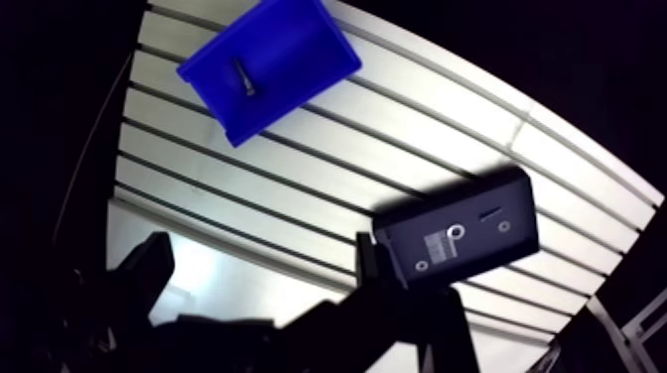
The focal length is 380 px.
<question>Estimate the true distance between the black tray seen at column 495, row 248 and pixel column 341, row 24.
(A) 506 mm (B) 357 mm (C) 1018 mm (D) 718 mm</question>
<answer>(B)</answer>
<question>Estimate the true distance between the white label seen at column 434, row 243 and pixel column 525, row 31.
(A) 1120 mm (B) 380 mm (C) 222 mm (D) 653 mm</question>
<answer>(A)</answer>
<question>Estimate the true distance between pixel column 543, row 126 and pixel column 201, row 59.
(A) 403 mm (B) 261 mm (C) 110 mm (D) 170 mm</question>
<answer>(A)</answer>
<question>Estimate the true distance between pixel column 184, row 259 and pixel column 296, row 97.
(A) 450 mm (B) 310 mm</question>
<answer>(B)</answer>
